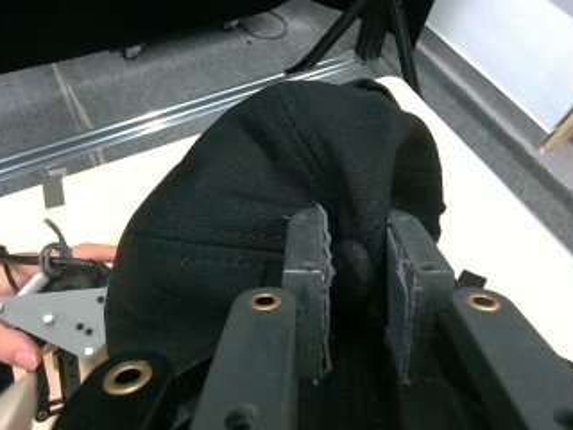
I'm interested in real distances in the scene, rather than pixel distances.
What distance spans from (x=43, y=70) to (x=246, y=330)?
1745mm

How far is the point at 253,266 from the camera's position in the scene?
11.7 centimetres

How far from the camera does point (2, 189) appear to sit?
4.043ft

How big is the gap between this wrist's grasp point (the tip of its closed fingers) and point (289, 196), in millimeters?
25

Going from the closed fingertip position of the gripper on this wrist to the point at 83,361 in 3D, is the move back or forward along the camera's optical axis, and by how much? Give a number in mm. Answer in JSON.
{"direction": "forward", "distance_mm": 216}

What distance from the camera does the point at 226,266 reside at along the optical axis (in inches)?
4.66

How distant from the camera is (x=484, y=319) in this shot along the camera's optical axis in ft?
0.210

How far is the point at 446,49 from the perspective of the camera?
1579mm

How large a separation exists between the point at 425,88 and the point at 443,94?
3.00 inches

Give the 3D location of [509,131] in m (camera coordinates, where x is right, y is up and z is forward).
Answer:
(0.856, 0.320, 1.427)

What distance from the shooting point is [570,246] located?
1.184 metres

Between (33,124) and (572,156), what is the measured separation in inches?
75.15

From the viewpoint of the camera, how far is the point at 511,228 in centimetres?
48.3

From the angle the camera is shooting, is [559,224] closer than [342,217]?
No

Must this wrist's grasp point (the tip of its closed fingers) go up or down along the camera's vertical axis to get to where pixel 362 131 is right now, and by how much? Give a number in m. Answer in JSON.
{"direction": "up", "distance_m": 0.034}

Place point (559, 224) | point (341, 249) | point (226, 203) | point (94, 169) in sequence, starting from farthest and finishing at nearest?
point (559, 224)
point (94, 169)
point (226, 203)
point (341, 249)

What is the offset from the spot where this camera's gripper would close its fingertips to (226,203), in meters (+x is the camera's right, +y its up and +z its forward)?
(-0.036, 0.010, 0.015)

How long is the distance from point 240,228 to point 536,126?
1596 mm

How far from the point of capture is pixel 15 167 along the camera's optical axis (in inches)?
48.57

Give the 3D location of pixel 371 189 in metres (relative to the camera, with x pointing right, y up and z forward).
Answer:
(0.024, 0.007, 0.108)

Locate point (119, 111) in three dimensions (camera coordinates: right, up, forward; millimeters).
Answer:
(-577, 357, 1392)

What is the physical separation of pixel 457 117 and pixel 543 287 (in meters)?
1.199

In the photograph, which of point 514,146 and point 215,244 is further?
point 514,146

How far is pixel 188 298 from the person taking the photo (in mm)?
121

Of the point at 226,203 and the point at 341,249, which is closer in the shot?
the point at 341,249

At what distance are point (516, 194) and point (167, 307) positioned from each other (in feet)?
4.704

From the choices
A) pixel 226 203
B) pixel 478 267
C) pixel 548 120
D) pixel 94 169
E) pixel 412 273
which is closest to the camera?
pixel 412 273
